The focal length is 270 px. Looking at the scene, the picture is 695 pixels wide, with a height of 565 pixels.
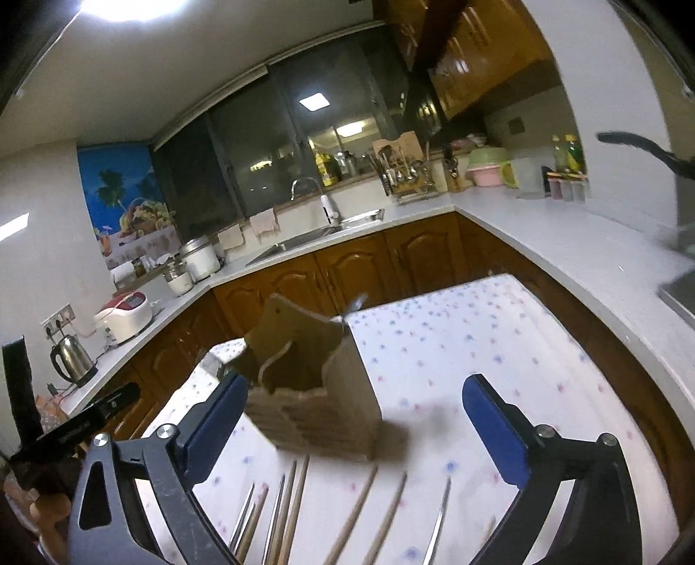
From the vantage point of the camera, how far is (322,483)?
238 millimetres

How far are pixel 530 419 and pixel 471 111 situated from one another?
5.239 feet

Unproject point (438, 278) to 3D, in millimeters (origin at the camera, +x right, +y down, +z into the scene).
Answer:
(411, -98, 1240)

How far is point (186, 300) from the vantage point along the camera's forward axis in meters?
1.264

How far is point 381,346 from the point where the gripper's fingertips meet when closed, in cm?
31.5

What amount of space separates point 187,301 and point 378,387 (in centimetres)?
126.9

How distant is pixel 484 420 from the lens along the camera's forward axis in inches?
3.24

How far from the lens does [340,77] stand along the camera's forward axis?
4.623 feet

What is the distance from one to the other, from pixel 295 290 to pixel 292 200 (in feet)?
2.281

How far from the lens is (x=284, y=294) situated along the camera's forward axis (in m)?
1.385

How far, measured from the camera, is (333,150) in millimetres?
1652

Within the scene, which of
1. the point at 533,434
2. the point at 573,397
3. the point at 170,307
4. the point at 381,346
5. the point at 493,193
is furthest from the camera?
the point at 170,307

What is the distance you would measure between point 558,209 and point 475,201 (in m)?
0.449

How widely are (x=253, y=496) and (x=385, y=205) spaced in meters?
1.622

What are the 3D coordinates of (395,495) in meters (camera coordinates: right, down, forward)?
(0.040, 0.187, 0.202)

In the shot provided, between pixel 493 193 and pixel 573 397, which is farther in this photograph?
pixel 493 193

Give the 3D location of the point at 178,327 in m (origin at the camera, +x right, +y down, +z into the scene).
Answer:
(-0.884, 0.147, 1.142)

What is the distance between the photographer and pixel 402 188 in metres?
1.397

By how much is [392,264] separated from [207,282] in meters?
1.113

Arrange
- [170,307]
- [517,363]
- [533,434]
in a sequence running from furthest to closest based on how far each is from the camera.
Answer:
1. [170,307]
2. [517,363]
3. [533,434]

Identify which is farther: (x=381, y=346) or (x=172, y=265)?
(x=172, y=265)

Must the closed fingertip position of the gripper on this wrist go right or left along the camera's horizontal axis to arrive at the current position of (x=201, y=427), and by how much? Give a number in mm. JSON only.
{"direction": "left", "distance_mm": 49}

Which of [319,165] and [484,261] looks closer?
[484,261]

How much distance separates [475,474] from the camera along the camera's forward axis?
190 millimetres

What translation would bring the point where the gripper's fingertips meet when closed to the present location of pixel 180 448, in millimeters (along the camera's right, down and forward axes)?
(-52, 8, -72)

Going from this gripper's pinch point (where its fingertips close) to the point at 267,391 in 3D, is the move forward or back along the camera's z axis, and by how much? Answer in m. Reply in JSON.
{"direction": "forward", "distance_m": 0.102}

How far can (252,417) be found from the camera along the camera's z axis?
0.273 metres
